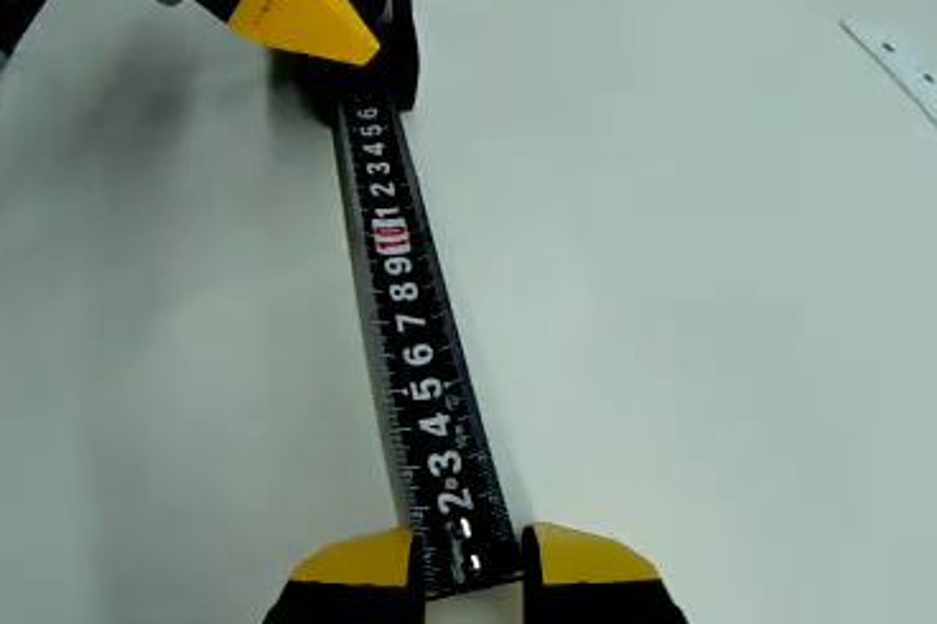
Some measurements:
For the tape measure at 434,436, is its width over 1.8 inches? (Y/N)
N
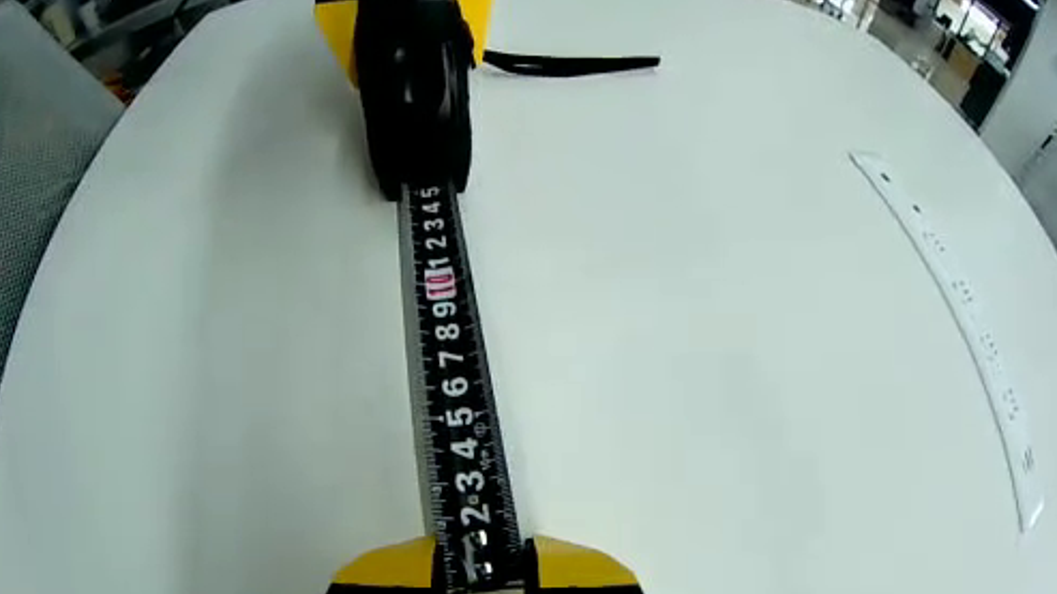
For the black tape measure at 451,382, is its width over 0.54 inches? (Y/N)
Y
